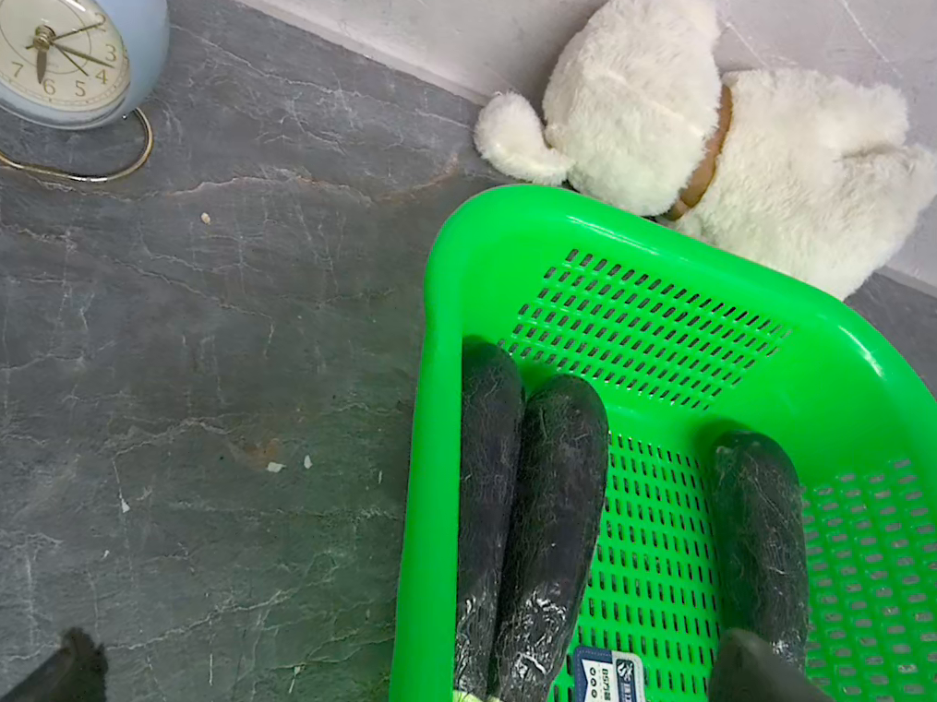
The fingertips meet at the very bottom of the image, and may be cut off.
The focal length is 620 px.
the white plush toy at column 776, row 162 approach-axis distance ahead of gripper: 31.2 centimeters
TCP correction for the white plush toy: 22.1 centimeters right, 0.3 centimeters up
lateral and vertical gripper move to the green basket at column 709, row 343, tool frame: 15.3 centimeters right, 6.1 centimeters down
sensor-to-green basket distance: 31.5 centimeters
